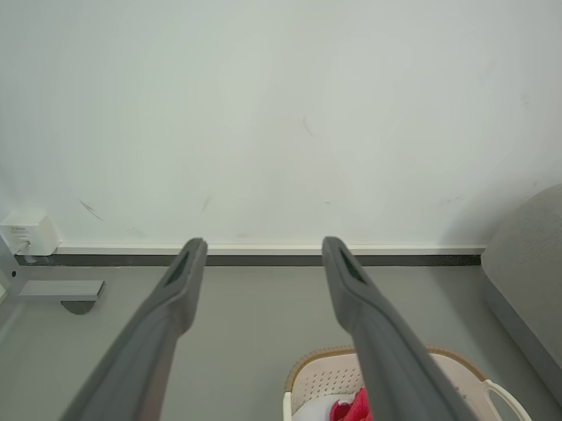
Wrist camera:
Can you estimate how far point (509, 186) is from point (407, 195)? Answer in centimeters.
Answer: 24.4 centimeters.
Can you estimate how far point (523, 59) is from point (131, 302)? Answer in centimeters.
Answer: 91.6 centimeters.
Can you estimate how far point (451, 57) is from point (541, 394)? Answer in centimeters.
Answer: 64.8 centimeters.
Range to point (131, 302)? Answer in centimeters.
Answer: 62.0 centimeters.
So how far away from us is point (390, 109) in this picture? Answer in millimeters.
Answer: 563 millimeters.
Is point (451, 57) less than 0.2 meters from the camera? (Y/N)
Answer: N.
